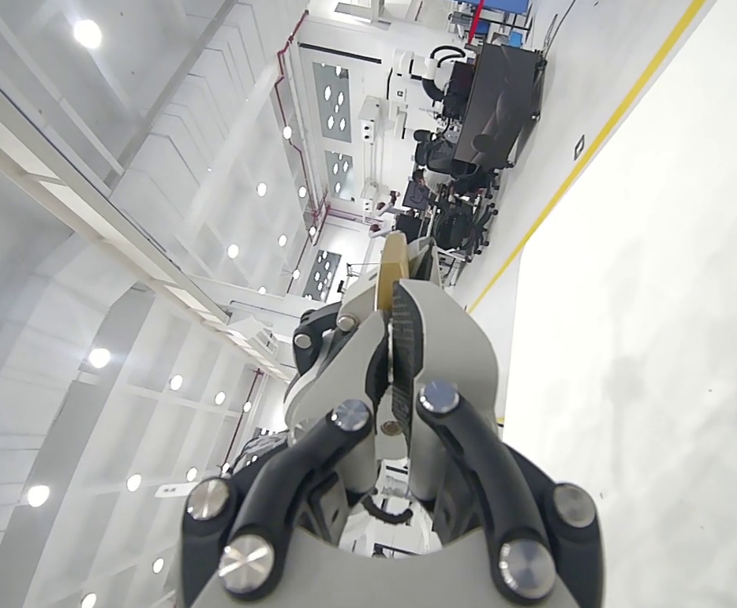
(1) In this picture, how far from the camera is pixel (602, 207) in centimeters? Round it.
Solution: 37 centimetres.
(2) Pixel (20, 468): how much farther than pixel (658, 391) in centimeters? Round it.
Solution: 270 centimetres.
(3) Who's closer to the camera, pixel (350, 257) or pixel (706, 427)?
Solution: Pixel (706, 427).
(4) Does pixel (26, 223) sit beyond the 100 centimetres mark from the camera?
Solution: Yes.
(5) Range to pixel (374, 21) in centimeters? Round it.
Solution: 598 centimetres.
